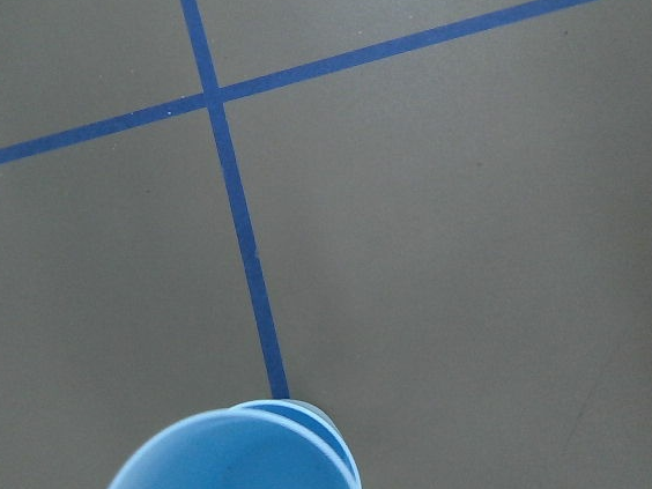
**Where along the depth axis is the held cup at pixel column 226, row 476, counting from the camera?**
21.6 centimeters.

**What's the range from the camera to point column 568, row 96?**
31.9 centimeters.

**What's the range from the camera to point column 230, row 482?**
21.7 centimeters.

